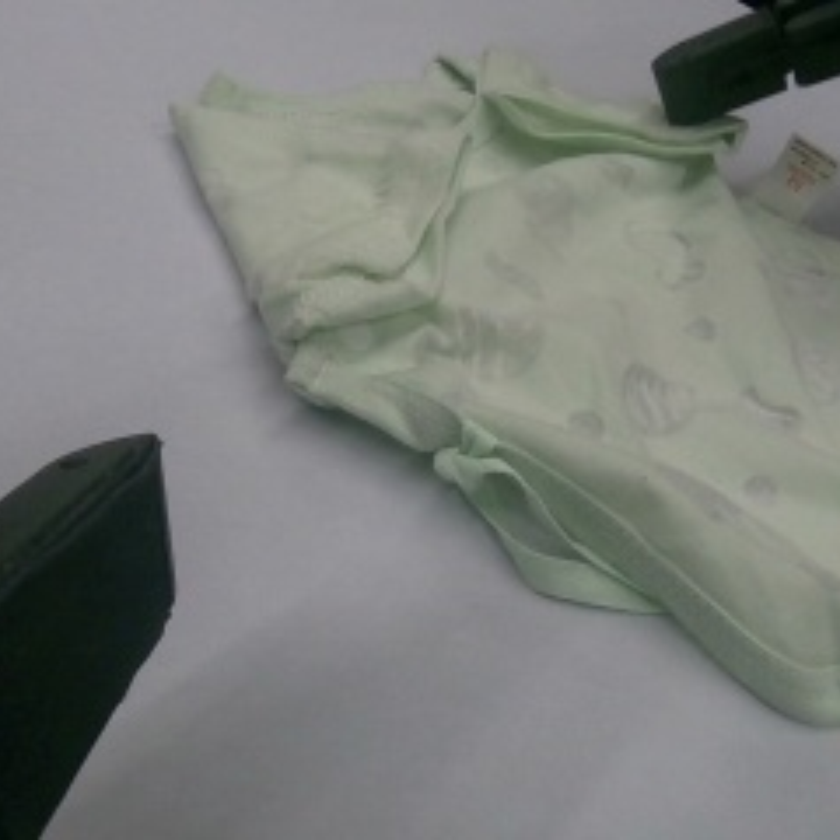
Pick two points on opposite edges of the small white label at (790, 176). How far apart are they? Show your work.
Real size ≈ 2.0 cm
Opposite edges: (775, 161), (815, 201)
Apparent size = √((815 − 775)² + (201 − 161)²) = 57 px
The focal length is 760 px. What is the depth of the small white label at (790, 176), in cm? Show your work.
Depth = focal length × real size / apparent size = 760 × 2.0 / 57 = 26.7 cm
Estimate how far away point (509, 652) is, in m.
0.138
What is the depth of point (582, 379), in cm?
17.6
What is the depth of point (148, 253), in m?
0.188
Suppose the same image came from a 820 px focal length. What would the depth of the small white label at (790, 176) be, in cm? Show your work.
Depth = focal length × real size / apparent size = 820 × 2.0 / 57 = 28.8 cm
